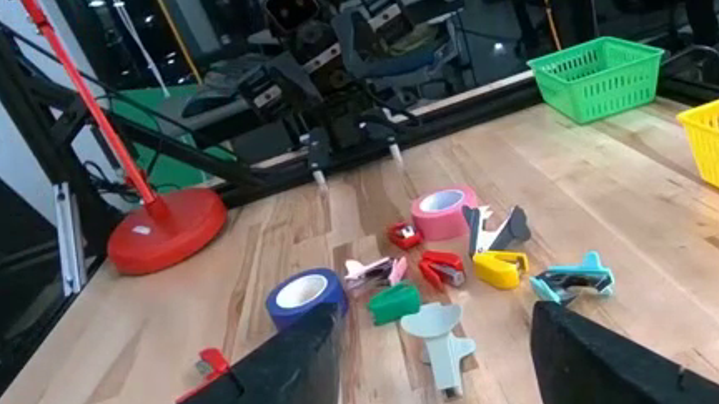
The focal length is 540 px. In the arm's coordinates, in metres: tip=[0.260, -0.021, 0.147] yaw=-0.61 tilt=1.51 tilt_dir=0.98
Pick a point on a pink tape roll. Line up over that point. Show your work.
Pink tape roll: pixel (436, 210)
Where the gripper would land: below the image
Error right in the image ≈ -0.010 m
Error up in the image ≈ 0.375 m
Image right, in the arm's axes = (cos(yaw), sin(yaw)) = (cos(-0.61), sin(-0.61)) = (0.820, -0.573)
Image up, in the arm's axes = (-sin(yaw), cos(yaw)) = (0.573, 0.820)
Move = error right × image right + error up × image up = -0.010 × (0.820, -0.573) + 0.375 × (0.573, 0.820) = (0.207, 0.313) m
Goal = tip + move = (0.260, -0.021) + (0.207, 0.313) = (0.467, 0.292) m
Distance to move = √(0.207² + 0.313²) = 0.375 m
Lined up to begin with (within 0.02 m)? 0.375 ≥ 0.02, so no
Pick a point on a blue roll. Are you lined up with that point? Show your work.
Blue roll: pixel (310, 288)
Where the gripper would land: below the image
Error right in the image ≈ -0.122 m
Error up in the image ≈ 0.283 m
Image right, in the arm's axes = (cos(yaw), sin(yaw)) = (cos(-0.61), sin(-0.61)) = (0.820, -0.573)
Image up, in the arm's axes = (-sin(yaw), cos(yaw)) = (0.573, 0.820)
Move = error right × image right + error up × image up = -0.122 × (0.820, -0.573) + 0.283 × (0.573, 0.820) = (0.062, 0.302) m
Goal = tip + move = (0.260, -0.021) + (0.062, 0.302) = (0.322, 0.281) m
Distance to move = √(0.062² + 0.302²) = 0.308 m
Lined up (within 0.02 m)? 0.308 ≥ 0.02, so no
